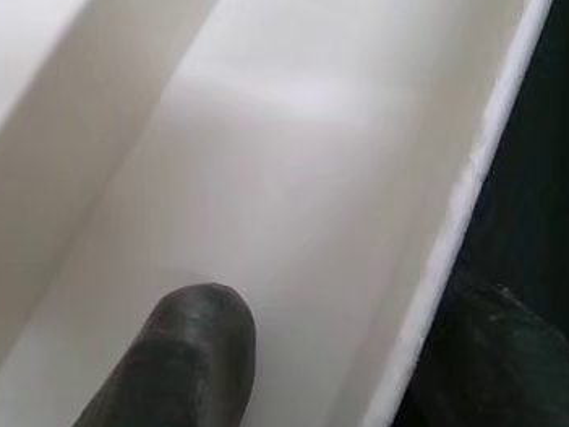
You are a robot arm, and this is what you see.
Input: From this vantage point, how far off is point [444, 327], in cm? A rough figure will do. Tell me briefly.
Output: In this image, the depth of point [444, 327] is roughly 8cm.
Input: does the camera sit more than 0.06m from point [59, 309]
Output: yes
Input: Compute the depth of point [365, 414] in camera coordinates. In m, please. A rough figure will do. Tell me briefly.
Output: The camera is separated from point [365, 414] by 0.08m.
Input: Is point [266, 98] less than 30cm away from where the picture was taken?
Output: yes
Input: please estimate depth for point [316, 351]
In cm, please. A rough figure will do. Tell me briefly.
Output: The distance between the lens and point [316, 351] is 10cm.
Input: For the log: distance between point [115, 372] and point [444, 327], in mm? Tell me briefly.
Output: distance from point [115, 372] to point [444, 327] is roughly 38mm
